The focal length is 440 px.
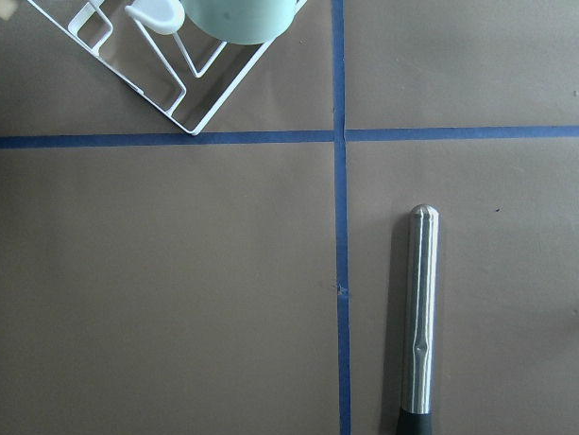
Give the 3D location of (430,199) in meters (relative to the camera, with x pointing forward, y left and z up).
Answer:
(0.377, -0.121, 0.016)

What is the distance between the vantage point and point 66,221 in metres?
0.368

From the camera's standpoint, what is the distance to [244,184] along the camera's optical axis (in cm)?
37.2

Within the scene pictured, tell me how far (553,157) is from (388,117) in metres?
0.149

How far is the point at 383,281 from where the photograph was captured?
0.378m

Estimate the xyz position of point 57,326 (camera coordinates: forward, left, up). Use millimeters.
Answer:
(371, 196, -92)

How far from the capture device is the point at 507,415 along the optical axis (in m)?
0.386

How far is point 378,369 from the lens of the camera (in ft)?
1.249

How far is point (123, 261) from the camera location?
1.217 ft

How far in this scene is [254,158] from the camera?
1.219 ft

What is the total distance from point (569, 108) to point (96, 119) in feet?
1.318

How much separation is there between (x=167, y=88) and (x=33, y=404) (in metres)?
0.291

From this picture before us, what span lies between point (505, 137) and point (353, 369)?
239 mm

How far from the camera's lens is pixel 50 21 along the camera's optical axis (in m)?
0.363

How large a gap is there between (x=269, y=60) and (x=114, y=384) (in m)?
0.304

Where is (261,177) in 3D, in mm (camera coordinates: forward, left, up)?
(372, 24, 34)

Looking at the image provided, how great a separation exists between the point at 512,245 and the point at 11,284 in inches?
16.86

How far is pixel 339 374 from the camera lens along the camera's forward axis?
1.246ft
